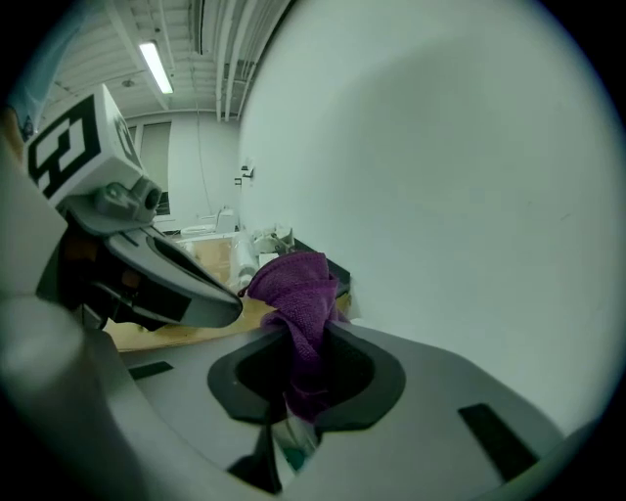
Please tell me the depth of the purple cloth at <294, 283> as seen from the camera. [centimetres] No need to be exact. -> It's about 10 centimetres away.
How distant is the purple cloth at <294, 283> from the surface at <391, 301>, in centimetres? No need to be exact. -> Just about 23 centimetres.
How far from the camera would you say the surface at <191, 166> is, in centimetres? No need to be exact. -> I'd say 237 centimetres.
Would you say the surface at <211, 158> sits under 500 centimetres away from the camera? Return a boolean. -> True
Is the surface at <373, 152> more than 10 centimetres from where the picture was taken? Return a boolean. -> True
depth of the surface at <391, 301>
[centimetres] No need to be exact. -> It's about 25 centimetres away.
